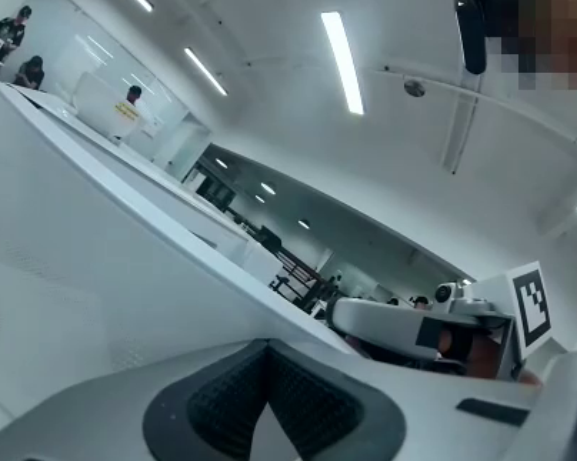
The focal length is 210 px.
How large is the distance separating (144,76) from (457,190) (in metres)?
6.24

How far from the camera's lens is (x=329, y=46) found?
8.695 ft

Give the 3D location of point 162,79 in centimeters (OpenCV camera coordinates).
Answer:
(-270.4, -340.7, 374.4)

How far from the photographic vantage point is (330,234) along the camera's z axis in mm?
5738

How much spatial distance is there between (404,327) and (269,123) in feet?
16.58

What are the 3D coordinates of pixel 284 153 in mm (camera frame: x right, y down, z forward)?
(-56, -1539, 4181)

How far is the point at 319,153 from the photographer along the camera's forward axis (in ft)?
12.77

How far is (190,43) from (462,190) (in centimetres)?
597.2

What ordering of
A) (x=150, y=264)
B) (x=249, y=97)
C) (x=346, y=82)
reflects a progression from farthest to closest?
(x=249, y=97) → (x=346, y=82) → (x=150, y=264)

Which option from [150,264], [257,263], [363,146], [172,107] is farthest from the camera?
[172,107]

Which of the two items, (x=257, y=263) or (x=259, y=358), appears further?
(x=257, y=263)

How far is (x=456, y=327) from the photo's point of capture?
4.97 inches

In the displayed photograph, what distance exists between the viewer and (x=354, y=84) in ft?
6.66

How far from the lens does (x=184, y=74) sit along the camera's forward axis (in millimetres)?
4052

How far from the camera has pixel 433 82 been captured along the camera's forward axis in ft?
5.20

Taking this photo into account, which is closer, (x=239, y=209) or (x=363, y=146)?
(x=363, y=146)

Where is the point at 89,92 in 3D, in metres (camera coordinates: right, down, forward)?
(-0.211, -0.155, 0.154)

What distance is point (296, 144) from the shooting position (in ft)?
13.52

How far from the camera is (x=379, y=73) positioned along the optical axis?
1.95m

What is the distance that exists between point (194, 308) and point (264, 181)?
5.66 meters

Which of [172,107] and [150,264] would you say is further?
[172,107]

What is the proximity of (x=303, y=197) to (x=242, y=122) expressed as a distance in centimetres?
247.4

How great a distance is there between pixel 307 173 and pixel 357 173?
0.88m
